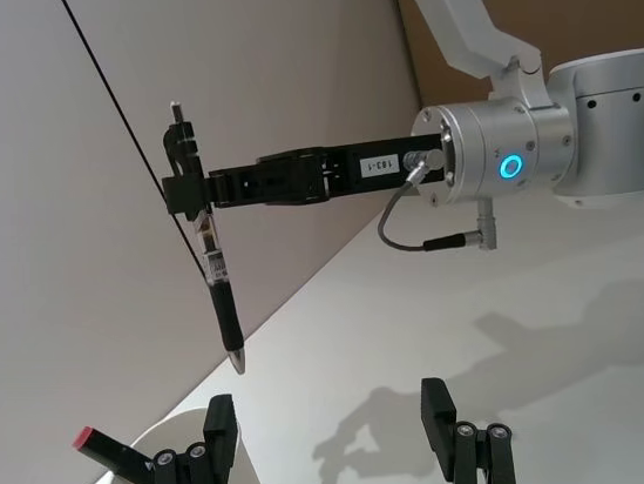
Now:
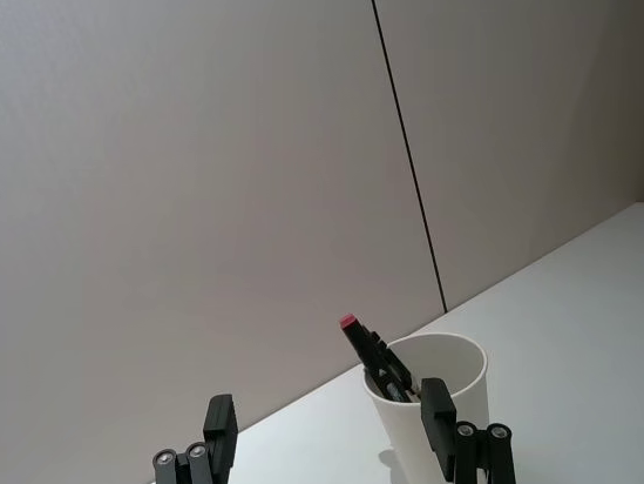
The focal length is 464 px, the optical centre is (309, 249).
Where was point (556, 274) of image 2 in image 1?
[336, 282]
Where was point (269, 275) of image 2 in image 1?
[7, 370]
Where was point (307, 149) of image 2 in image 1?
[29, 212]
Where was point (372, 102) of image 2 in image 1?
[104, 146]
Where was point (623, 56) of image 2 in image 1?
[359, 69]
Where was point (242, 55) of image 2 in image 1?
out of view
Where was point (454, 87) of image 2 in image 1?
[199, 117]
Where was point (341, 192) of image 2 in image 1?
[86, 251]
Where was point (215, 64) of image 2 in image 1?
out of view
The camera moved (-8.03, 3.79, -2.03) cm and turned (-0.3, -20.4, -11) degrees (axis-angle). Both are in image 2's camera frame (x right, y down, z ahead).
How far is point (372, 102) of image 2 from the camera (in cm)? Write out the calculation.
In image 1: (104, 146)
Lens distortion: small
Without the rotation = (104, 146) rotated by (0.3, 20.4, 11) degrees = (301, 132)
Parallax in x = 301 − 372 = -71 px
Pixels from centre = 301 − 309 = -8 px
Depth = (focal length × move right − pixels from centre × move ahead) / parallax = (464 × (-8.03) − (-8) × (-2.03)) / (-71) = (-3725.92 − 16.24) / (-71) = -3742.16 / (-71) = 52.7 cm
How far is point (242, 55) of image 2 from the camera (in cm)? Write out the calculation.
In image 1: out of view, so can't triangulate
Depth by eye ≈ 44.7 cm
